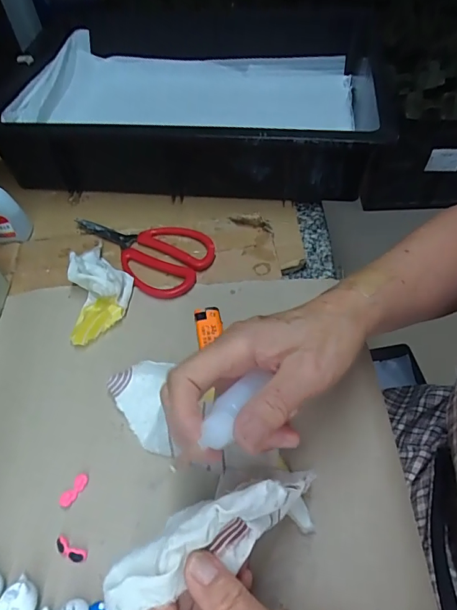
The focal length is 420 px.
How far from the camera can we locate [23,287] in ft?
1.39

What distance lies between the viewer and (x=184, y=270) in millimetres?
417

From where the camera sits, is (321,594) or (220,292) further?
(220,292)

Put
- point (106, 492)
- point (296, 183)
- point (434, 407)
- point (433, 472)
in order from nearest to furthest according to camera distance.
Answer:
point (106, 492), point (433, 472), point (434, 407), point (296, 183)

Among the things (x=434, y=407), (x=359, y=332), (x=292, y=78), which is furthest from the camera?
(x=292, y=78)

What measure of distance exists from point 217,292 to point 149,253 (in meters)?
0.09

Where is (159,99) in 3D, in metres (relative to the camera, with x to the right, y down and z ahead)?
(-0.118, -0.351, 0.717)

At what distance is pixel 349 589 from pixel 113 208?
0.43 meters

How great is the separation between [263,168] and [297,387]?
291 millimetres

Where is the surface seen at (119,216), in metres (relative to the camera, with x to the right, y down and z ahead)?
(-0.125, -0.102, 0.484)

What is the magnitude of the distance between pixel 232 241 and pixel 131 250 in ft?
0.35

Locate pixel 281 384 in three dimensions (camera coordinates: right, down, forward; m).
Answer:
(0.028, 0.041, 0.219)

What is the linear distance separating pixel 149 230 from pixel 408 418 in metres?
0.32

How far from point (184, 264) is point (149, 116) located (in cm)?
44.1

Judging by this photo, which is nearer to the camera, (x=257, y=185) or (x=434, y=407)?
(x=434, y=407)

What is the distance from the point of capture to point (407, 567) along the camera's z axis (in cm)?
27.7

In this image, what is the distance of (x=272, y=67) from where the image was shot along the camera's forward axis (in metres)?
0.64

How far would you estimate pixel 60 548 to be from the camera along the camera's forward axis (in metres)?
0.28

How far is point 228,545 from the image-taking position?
0.22 meters

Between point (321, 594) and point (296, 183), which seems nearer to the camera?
point (321, 594)

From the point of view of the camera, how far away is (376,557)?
0.923 ft

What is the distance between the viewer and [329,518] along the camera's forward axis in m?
0.29

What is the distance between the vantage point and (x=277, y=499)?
225mm
